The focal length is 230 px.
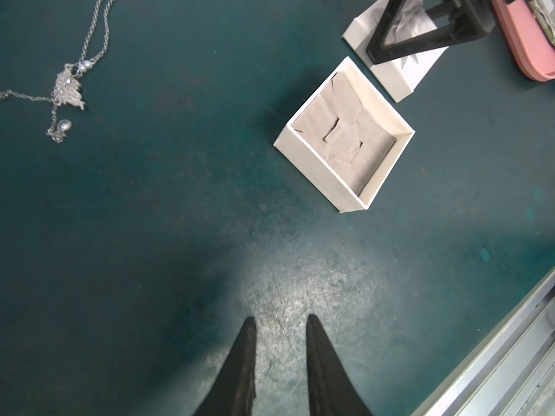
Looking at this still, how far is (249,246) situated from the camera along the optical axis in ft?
0.504

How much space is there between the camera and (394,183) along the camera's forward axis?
0.195 m

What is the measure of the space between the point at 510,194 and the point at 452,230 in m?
0.095

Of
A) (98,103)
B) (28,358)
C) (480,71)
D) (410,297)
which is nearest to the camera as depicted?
(28,358)

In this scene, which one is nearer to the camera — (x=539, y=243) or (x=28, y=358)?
(x=28, y=358)

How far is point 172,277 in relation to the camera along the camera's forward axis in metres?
0.139

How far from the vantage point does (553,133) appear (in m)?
0.274

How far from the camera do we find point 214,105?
16.0 centimetres

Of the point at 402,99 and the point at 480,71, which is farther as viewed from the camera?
the point at 480,71

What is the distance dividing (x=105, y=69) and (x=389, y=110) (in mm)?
191

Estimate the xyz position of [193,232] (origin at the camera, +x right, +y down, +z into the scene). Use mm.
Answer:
(-52, 14, 145)

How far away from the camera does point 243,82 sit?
16.8 centimetres

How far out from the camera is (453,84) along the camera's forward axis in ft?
0.770

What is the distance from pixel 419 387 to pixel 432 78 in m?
0.257

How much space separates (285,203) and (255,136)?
49mm

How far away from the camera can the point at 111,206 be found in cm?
13.5

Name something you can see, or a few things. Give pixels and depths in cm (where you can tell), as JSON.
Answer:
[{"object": "green table", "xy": [139, 223], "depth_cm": 13.8}, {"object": "necklace", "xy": [66, 91]}, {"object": "jewelry box", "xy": [315, 169], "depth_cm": 15.7}]

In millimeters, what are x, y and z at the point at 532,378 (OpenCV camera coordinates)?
(228, 143, 209)
